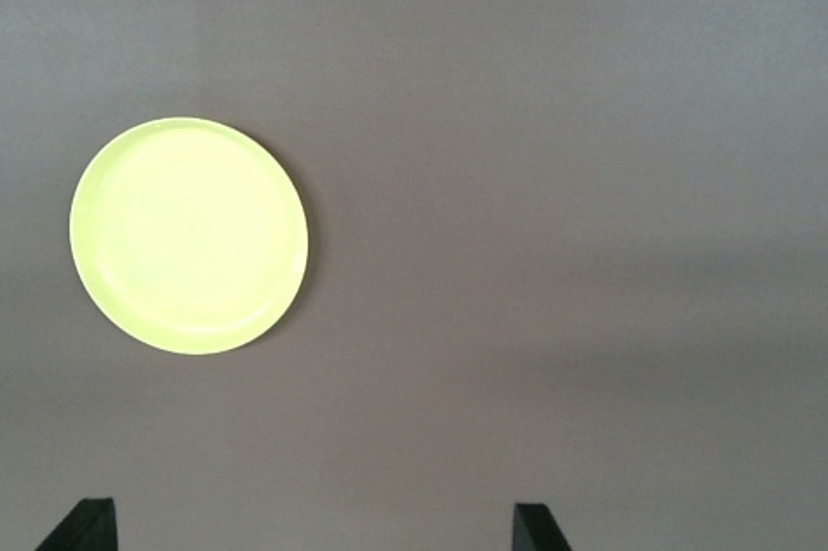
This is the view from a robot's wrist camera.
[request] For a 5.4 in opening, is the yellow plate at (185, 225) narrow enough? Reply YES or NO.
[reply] NO
